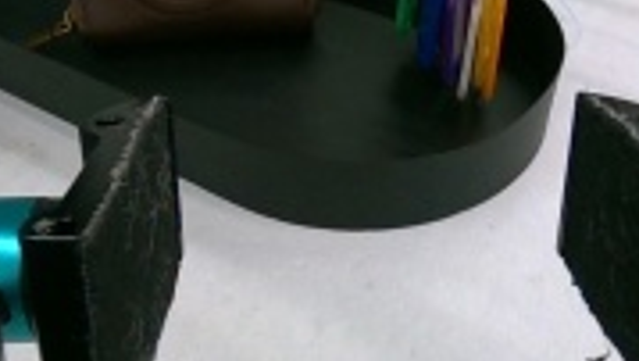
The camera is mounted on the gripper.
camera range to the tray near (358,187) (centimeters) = 24.1
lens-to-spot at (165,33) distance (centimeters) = 32.5
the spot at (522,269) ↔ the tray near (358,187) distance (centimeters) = 5.7
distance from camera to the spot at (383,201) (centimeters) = 24.5
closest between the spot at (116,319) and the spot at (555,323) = spot at (116,319)
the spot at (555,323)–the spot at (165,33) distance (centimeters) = 19.5
